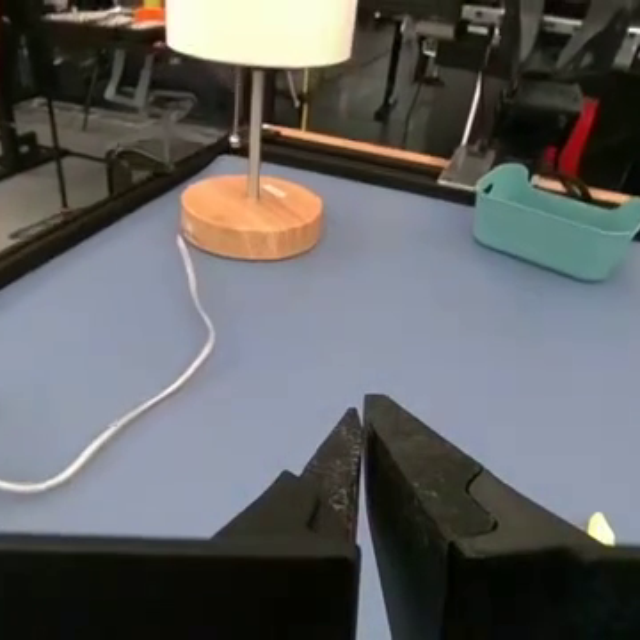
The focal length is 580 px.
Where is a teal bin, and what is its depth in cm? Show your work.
Position in the image: (559, 232)
Opposite edges: (476, 201), (630, 244)
Size in pixels = sqrt((630 - 476)**2 + (244 - 201)**2) = 160 px
Actual size ~ 14.6 cm
Distance = focal length * actual size / size in pixels = 580 * 14.6 / 160 = 52.9 cm
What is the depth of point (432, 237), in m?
0.610
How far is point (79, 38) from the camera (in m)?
2.193
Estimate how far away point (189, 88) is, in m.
3.262
